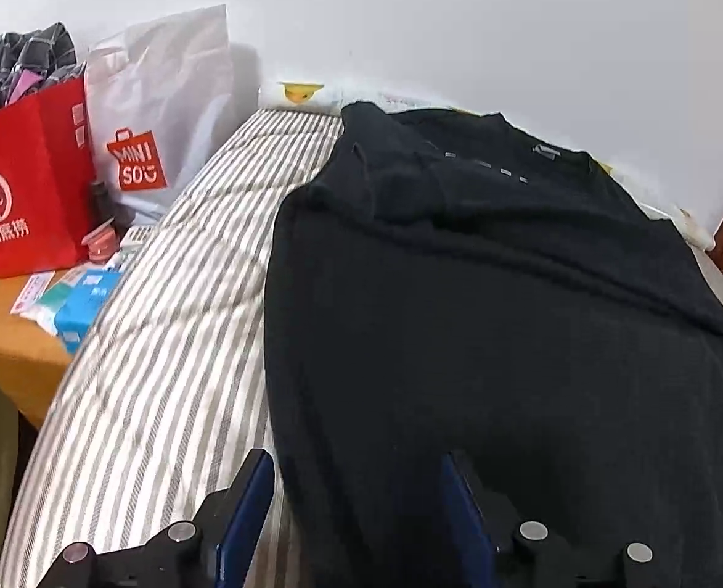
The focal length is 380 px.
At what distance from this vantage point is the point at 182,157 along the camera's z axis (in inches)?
17.82

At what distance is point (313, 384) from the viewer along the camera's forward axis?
0.17 metres

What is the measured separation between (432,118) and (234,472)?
462 millimetres

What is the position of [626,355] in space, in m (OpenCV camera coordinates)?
(0.175, 0.033, 0.205)

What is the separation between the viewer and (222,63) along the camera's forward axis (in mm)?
421

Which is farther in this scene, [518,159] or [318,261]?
[518,159]

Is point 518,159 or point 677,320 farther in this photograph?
point 518,159

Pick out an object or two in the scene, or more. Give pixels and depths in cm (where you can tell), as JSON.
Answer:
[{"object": "red logo", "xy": [139, 160], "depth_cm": 42.6}, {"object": "red paper shopping bag", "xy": [18, 192]}, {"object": "black long-sleeved sweatshirt", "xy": [518, 334], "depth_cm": 20.0}, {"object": "orange wooden nightstand", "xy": [12, 340]}]

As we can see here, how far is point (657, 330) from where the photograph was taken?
0.779 feet

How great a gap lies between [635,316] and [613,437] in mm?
133

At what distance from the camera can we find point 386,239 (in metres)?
0.25

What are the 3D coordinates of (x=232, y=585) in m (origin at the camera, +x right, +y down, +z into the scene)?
(-0.028, 0.060, 0.059)

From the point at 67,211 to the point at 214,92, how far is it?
0.828ft

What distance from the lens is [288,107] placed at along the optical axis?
1.559 ft

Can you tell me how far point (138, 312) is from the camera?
0.19 meters

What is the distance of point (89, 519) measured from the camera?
10.3cm

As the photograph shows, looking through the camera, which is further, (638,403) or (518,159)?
(518,159)

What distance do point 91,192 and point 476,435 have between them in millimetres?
563
